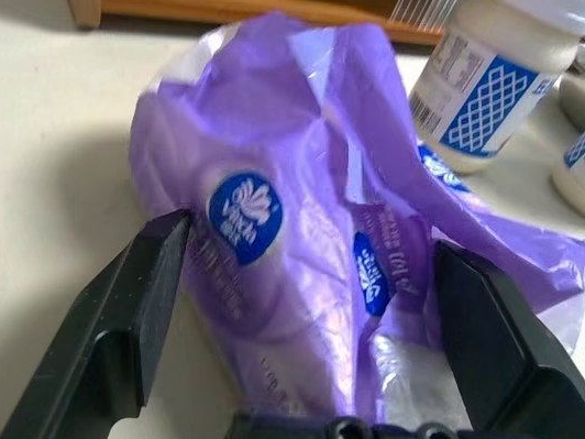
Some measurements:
Q: Of the pack seen at <308, 249> and the spot at <75, 275>, which has the smaller depth? Answer in JSON.
A: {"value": "pack seen at <308, 249>"}
Q: What depth does the camera see the spot at <499, 399> at, in millimetres? A rough figure will do. Answer in JSON.
A: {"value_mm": 79}
Q: Not the pixel distance, the real one: how far is the spot at <36, 90> from the pack seen at <308, 249>, in millimetres? A rough figure will do. Answer in JSON.
A: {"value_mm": 150}
Q: Guess how far the spot at <374, 197> is from the lens. Give it in millimetres. A rough figure will do. Answer in JSON.
A: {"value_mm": 112}
Q: How much larger is the depth of the spot at <476, 175> than that of the spot at <472, 30>, in millimetres? A rough figure will do. Answer in JSON.
A: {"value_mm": 62}
Q: Tell me the distance from the viewpoint to the spot at <267, 379>. Give it in millimetres. A rough figure will do. Answer in JSON.
A: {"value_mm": 89}
Q: Checking: how far is the spot at <36, 90> from my camera right now, in millimetres? A rough figure will do. Answer in JSON.
A: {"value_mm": 176}
